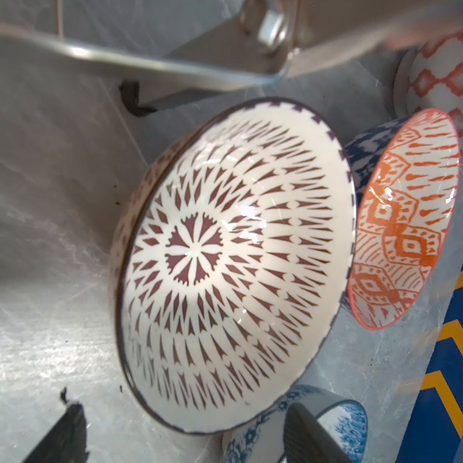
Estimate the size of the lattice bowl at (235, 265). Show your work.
Actual span ≈ 11.0 cm
Edge pixels: (225, 111), (245, 422)
Apparent span = √((245 - 225)² + (422 - 111)²) = 312 px
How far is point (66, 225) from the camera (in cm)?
12.7
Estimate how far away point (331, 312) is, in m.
0.15
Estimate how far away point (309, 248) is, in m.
0.15
